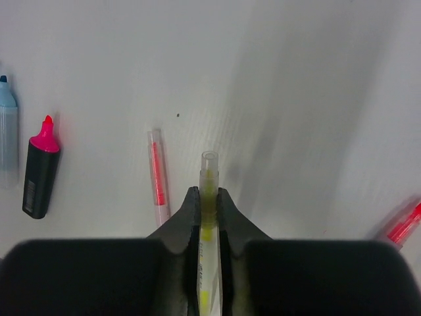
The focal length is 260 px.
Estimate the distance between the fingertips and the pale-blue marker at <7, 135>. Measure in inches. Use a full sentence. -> Measured from the fingertips, the pale-blue marker at <7, 135> is 8.1 inches away.
